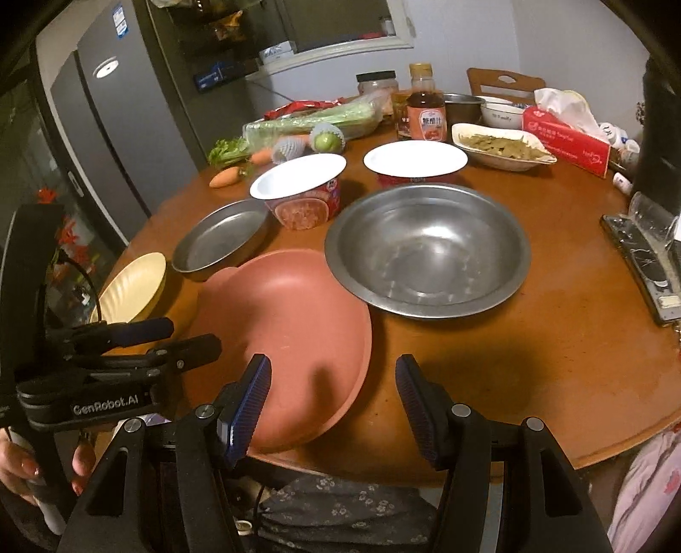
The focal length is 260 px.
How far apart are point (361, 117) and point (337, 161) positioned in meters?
0.235

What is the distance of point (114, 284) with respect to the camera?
0.283 metres

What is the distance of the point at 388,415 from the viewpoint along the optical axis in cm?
13.9

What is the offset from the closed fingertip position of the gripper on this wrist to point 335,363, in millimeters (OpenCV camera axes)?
(-2, 8, 28)

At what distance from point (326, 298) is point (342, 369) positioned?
0.176 feet

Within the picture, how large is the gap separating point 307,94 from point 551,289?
149.4cm

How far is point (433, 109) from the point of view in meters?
0.299

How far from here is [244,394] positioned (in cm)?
8.4

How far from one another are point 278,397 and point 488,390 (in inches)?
5.13

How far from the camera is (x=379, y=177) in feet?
0.785

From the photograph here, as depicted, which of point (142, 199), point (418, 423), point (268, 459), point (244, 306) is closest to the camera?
point (418, 423)

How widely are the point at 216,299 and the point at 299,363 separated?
86 mm

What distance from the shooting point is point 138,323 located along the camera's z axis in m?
0.168

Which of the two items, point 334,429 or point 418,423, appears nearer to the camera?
point 418,423

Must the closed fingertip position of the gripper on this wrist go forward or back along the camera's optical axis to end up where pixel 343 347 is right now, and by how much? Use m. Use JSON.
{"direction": "forward", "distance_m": 0.031}

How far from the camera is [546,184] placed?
25.1 centimetres

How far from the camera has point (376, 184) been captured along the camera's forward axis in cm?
31.8

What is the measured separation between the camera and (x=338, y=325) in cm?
17.1

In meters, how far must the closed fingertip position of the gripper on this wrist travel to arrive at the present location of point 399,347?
0.055

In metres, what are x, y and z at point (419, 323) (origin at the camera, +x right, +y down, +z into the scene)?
(0.057, 0.022, 0.174)

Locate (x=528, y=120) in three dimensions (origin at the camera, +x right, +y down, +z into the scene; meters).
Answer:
(0.340, -0.301, 0.293)

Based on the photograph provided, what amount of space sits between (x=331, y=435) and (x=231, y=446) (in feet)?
0.290

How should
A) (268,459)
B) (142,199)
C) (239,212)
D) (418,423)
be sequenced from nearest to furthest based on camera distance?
(418,423), (268,459), (239,212), (142,199)

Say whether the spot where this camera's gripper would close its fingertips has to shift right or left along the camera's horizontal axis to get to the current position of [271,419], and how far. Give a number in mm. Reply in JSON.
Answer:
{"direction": "left", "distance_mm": 40}

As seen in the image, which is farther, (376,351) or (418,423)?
(376,351)

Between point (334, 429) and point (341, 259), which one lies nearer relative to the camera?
point (334, 429)

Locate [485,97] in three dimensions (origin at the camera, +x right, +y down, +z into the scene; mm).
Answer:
(388, -502, 458)
